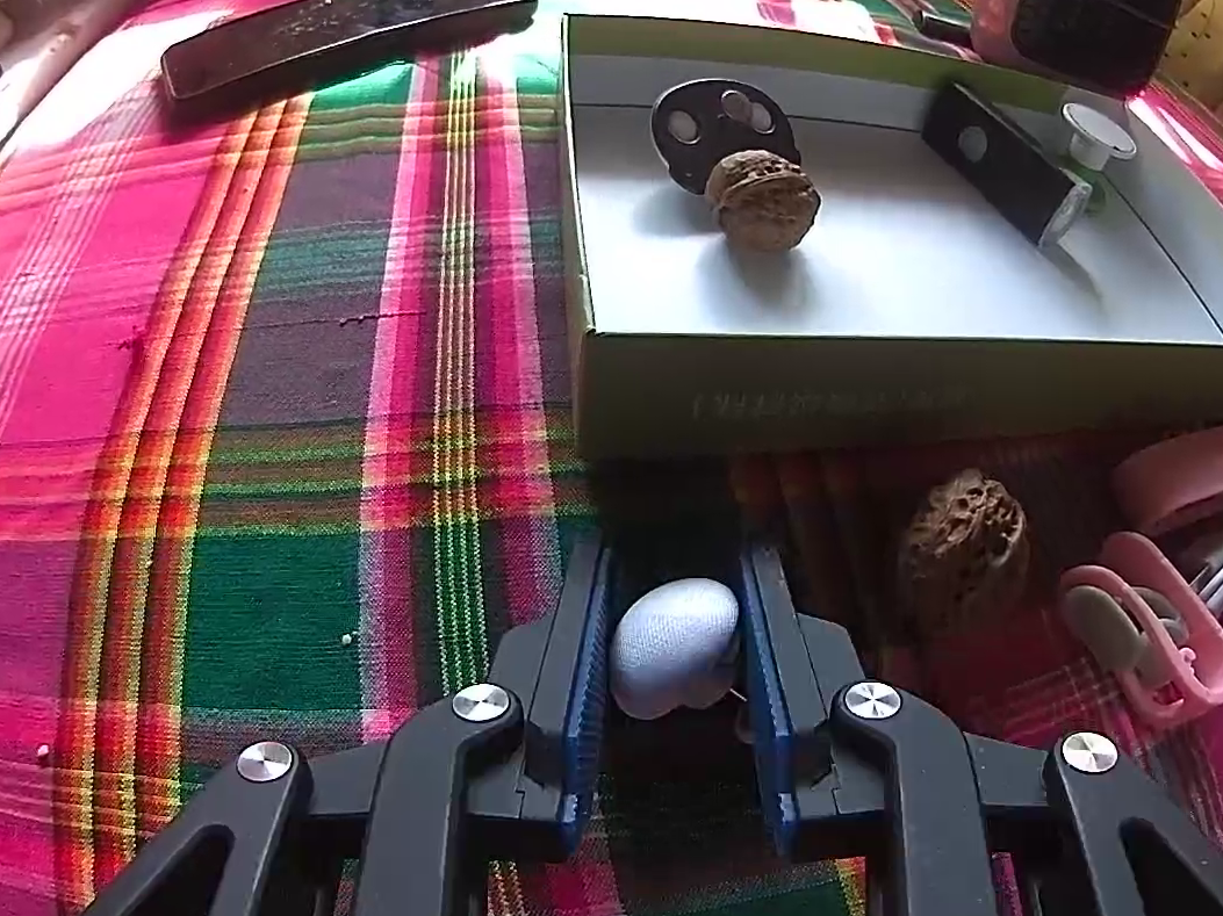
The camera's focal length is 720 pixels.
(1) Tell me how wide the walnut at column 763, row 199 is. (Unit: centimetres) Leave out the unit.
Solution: 2.9
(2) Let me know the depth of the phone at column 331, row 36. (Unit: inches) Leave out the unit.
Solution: 9.3
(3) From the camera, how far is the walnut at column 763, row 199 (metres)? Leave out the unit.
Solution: 0.175
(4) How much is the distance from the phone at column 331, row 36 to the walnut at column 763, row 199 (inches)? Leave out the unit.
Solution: 7.5
